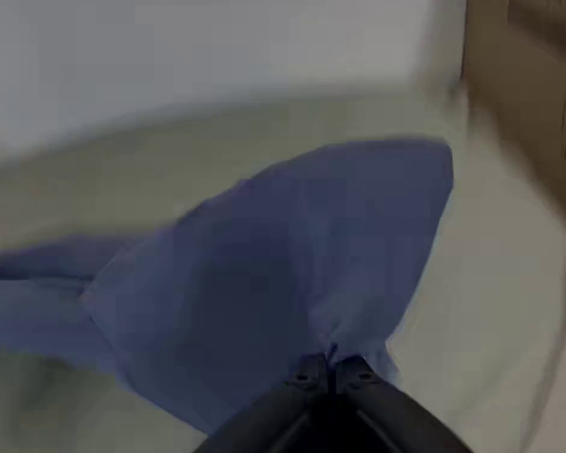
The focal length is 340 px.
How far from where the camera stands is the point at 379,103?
1.863 feet

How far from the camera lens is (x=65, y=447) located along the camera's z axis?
24.5 centimetres

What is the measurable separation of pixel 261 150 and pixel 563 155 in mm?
440

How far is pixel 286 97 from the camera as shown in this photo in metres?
0.645

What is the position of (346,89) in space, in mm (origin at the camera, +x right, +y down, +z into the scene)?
(121, -269, 629)

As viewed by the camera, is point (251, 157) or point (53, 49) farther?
point (53, 49)

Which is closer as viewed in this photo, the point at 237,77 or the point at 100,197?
the point at 100,197

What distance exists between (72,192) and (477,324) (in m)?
0.654

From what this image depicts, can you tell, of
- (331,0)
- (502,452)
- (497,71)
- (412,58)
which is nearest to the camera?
(502,452)

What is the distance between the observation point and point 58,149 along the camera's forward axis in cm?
73.5

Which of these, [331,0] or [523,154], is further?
[331,0]

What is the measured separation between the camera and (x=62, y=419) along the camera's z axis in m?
0.267

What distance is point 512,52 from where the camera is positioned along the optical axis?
1.379ft

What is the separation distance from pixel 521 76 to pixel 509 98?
5.8cm

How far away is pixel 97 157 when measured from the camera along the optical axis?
638mm

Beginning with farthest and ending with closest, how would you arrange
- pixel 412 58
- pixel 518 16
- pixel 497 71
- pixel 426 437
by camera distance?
pixel 412 58 > pixel 497 71 > pixel 518 16 > pixel 426 437

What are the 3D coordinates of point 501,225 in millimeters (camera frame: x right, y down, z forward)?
(244, 0, 330)

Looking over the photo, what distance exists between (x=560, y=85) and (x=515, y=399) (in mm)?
388

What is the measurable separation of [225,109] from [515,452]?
2.252 ft

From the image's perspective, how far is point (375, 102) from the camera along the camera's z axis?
570 mm

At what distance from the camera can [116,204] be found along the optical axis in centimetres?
49.7

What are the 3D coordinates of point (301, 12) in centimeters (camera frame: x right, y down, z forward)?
(2.6, -43.4, 60.6)

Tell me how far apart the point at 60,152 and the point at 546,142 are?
0.981m
